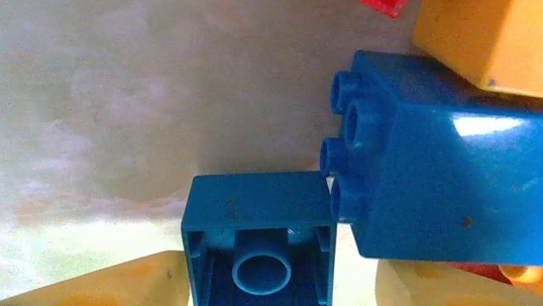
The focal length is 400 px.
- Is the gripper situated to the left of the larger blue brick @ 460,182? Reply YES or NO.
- YES.
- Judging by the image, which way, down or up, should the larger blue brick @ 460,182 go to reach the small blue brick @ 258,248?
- Down.
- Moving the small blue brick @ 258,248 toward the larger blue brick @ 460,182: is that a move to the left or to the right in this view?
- Right.
